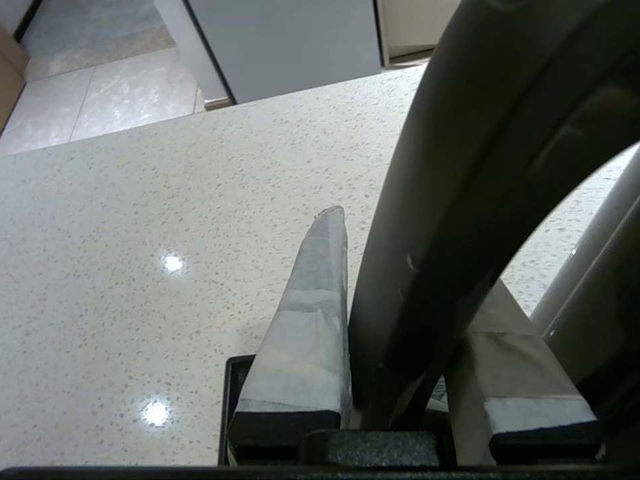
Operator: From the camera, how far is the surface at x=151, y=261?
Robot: 17 in
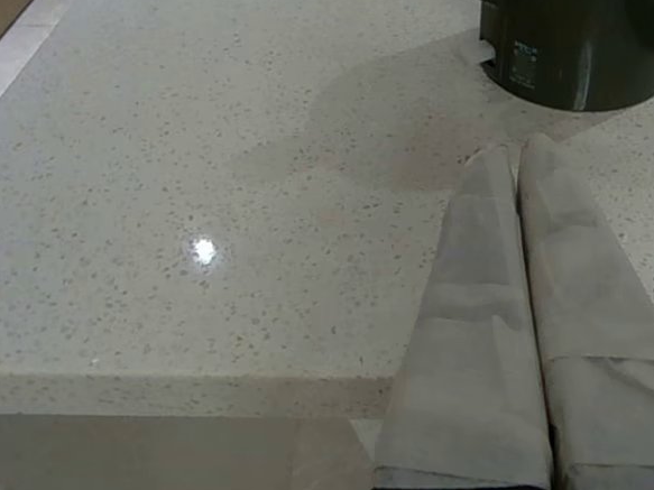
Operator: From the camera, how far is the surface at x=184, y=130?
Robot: 19 in
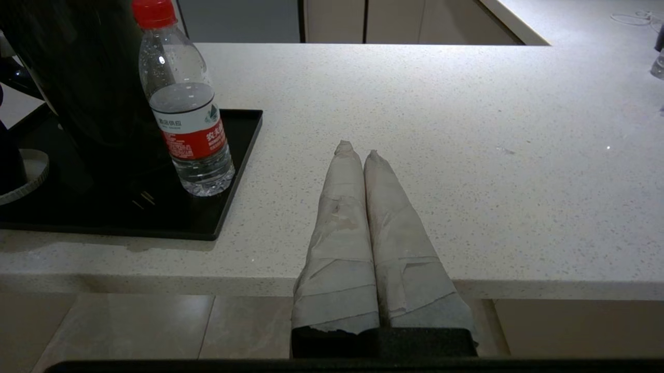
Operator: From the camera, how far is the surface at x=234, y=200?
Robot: 16 in
